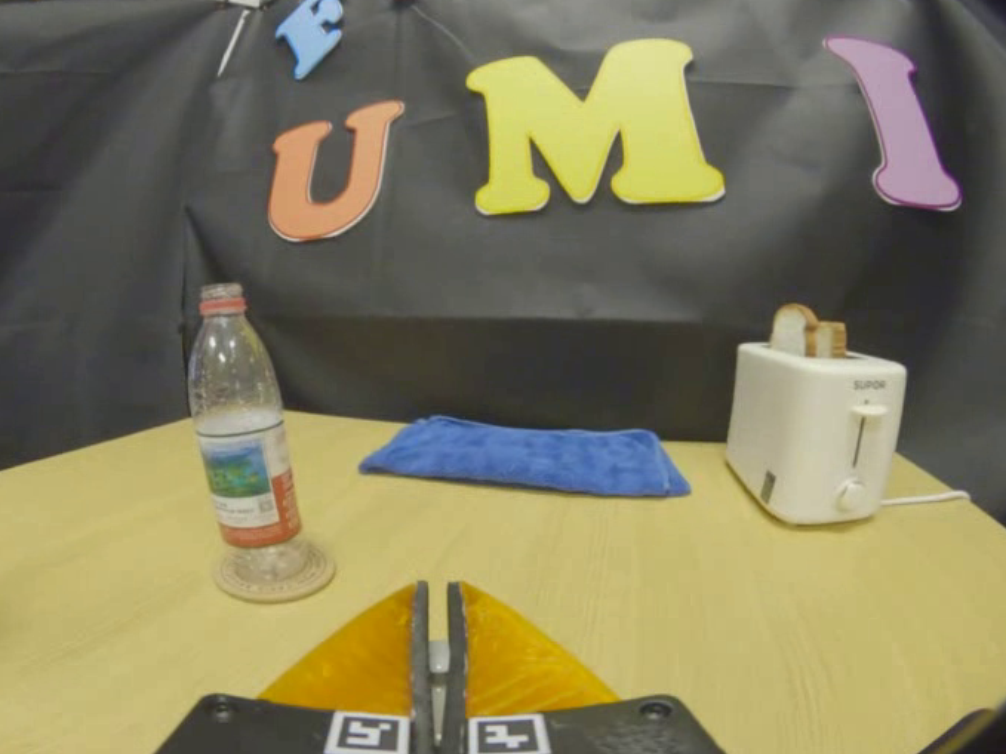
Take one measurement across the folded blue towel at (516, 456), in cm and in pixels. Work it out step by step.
Actual size ≈ 35.5 cm
Edges: (379, 447), (677, 467)
Size in the image = √((677 − 379)² + (467 − 447)²) = 299 px
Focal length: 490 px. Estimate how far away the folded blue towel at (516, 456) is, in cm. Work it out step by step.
Distance = focal length × actual size / size in the image = 490 × 35.5 / 299 = 58.2 cm
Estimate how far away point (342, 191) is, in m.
0.843
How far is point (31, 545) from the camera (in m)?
0.325
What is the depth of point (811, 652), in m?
0.186
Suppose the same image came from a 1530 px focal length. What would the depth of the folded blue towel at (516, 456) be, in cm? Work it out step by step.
Distance = focal length × actual size / size in the image = 1530 × 35.5 / 299 = 181.7 cm
